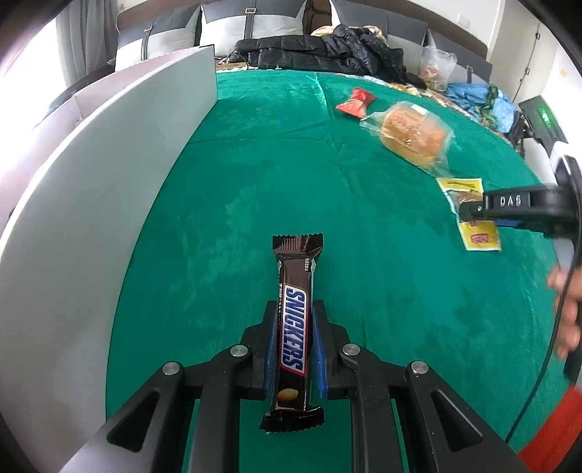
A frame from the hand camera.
Depth estimate for the red wrapped candy at (355, 103), please. (Unit: mm) Use a full sentence. If something is missing from the image, reply 'not visible'.
The distance from the camera to the red wrapped candy at (355, 103) comes out to 267 millimeters.

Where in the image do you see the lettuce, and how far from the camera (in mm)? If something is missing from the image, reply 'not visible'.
not visible

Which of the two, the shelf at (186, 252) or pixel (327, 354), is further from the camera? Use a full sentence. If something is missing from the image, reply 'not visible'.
not visible

So how much further back is pixel (312, 78) than the green cloth at (255, 189), then, in mm? Use a full sentence. If something is missing from the image, reply 'not visible'.
The extra depth of pixel (312, 78) over the green cloth at (255, 189) is 184 millimeters.

